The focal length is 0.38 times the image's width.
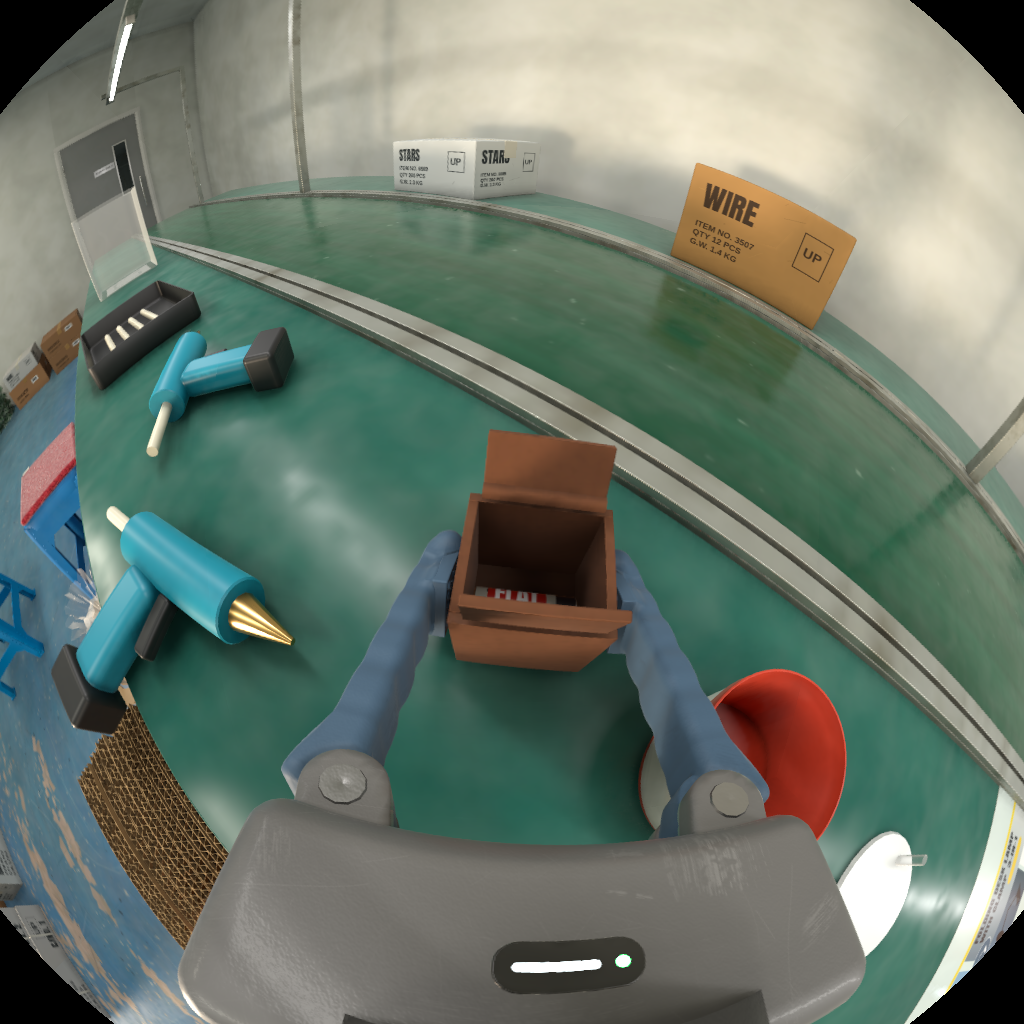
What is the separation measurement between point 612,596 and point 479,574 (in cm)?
8.2

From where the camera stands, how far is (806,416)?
330mm

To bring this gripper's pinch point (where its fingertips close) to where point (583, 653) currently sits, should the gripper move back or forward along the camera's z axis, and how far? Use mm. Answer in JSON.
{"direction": "back", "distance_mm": 29}

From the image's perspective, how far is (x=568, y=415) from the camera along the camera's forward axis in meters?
0.265

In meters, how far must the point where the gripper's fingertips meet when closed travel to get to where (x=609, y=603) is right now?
0.048

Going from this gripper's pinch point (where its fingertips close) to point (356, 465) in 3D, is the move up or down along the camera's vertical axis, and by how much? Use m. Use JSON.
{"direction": "up", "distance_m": 0.059}

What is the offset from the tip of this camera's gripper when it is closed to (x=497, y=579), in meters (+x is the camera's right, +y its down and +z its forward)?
(-0.016, 0.006, 0.023)

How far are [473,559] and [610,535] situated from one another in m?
0.058

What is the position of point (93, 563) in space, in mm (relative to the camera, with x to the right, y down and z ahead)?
(-321, 39, 173)

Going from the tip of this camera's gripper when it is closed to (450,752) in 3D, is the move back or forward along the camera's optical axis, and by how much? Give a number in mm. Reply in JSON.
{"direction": "back", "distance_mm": 21}

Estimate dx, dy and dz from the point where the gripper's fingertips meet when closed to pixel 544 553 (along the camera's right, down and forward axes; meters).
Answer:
(0.007, -0.009, 0.012)

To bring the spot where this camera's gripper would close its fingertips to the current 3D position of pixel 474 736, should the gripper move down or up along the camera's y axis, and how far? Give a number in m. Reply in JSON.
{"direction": "down", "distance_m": 0.075}

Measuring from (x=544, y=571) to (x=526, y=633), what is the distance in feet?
0.248

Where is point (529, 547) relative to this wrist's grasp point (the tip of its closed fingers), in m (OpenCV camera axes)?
(0.000, -0.012, 0.008)

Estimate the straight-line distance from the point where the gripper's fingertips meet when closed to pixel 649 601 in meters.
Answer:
0.056

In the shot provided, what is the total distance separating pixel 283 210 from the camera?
76.9 centimetres

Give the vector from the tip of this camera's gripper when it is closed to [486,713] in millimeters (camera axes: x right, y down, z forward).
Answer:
(-20, 66, -9)

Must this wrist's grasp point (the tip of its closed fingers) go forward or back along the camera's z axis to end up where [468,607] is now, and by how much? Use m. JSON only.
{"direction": "back", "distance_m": 0.073}

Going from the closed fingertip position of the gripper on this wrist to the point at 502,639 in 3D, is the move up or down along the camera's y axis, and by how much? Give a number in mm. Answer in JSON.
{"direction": "down", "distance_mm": 18}

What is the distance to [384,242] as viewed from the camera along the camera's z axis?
507mm
